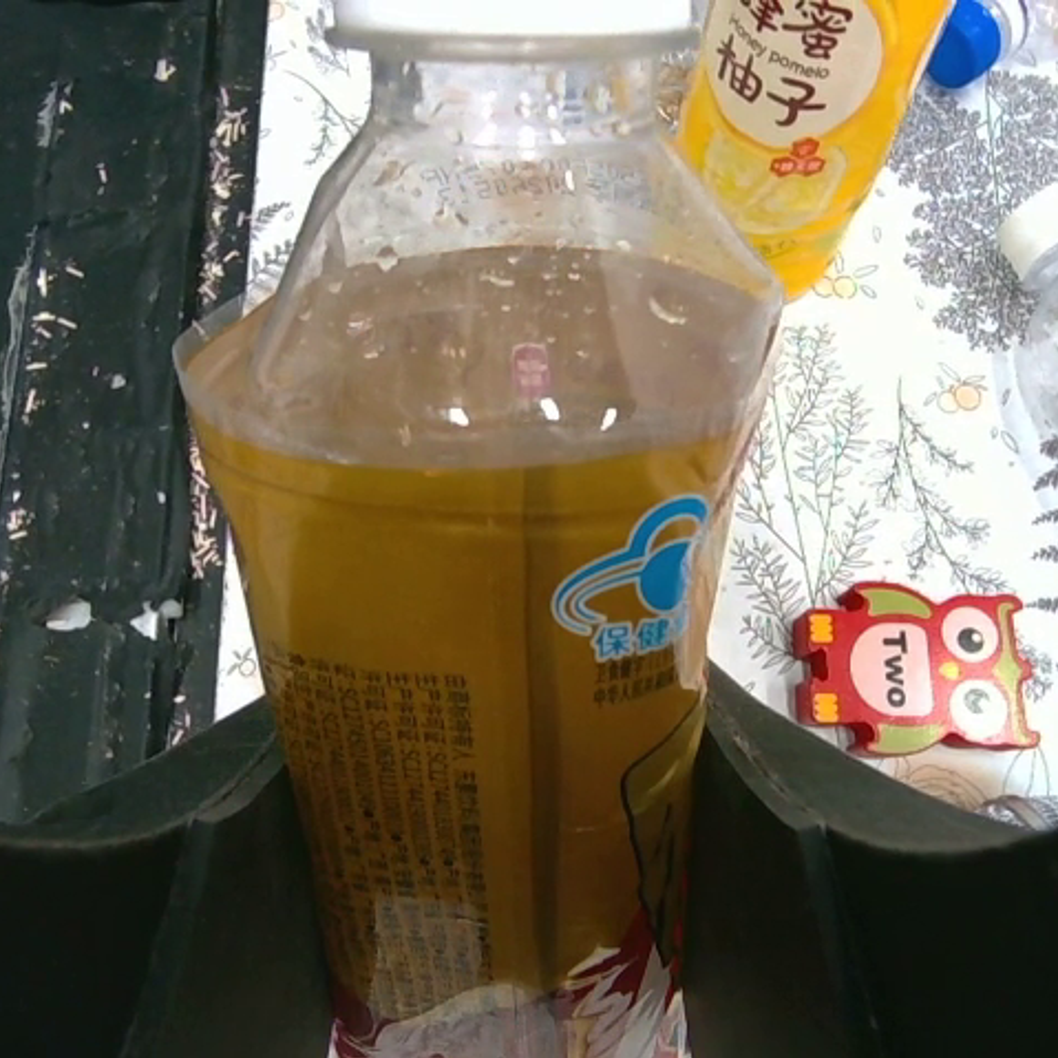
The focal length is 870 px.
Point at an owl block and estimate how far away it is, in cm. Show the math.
Position in the image: (913, 672)
Endpoints: (808, 671), (1029, 664)
Size in pixels = √((1029 - 808)² + (671 - 664)²) = 221 px
Physical size ≈ 6.8 cm
Depth = focal length · physical size / size in pixels = 870 · 6.8 / 221 = 26.8 cm
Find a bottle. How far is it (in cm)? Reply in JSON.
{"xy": [805, 82], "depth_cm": 22.6}
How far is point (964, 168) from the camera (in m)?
0.343
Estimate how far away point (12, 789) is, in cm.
28.9
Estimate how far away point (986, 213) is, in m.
0.337
